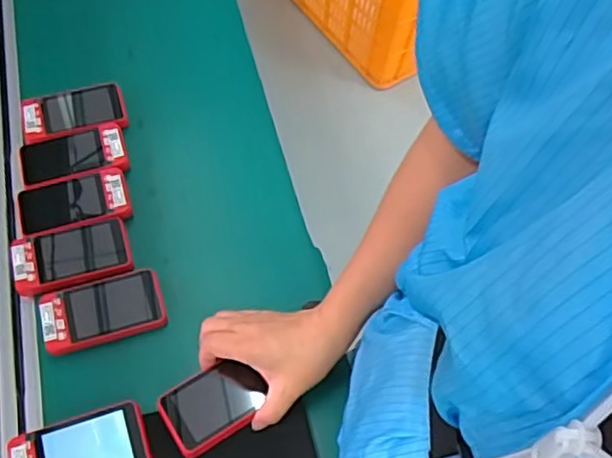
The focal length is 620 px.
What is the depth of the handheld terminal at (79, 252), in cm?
65.7
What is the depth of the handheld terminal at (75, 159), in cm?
71.2
